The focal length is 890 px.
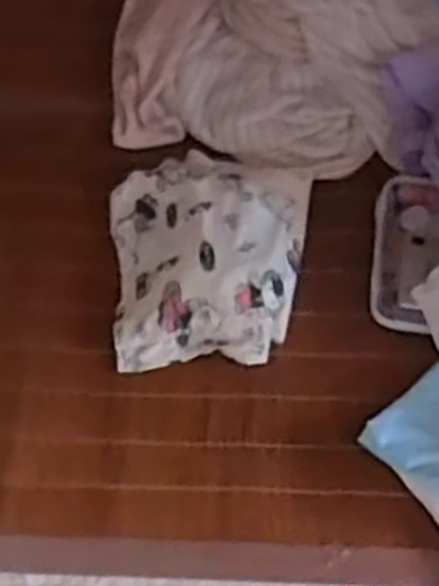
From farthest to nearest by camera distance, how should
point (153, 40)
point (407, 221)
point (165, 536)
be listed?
point (153, 40) > point (407, 221) > point (165, 536)

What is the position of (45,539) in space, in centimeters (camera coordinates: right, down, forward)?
(-21.0, 29.7, 104.9)

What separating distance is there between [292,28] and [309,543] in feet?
2.412

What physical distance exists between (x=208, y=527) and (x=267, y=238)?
1.230 feet

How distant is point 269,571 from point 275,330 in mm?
301

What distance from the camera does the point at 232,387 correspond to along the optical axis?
1.123m

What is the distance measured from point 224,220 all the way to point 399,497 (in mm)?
407

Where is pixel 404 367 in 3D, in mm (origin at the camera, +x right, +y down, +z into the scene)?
(231, 94, 1114)

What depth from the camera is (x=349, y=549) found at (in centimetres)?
104.0

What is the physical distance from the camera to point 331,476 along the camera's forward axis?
1.075m

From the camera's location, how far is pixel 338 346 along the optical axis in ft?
3.808

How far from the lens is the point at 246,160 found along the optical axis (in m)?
1.291

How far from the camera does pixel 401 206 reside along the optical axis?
1240 mm

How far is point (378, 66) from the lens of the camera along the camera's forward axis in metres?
1.298

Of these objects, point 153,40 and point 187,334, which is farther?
point 153,40

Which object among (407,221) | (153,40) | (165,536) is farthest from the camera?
(153,40)

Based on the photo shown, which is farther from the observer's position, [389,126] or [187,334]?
[389,126]

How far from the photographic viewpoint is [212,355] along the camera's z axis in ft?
3.771

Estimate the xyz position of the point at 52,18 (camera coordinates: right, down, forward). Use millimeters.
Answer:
(-274, -448, 1486)

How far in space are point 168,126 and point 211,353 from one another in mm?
352

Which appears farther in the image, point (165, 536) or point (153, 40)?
point (153, 40)

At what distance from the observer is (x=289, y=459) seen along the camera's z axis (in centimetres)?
108.5

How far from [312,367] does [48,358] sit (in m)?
0.345
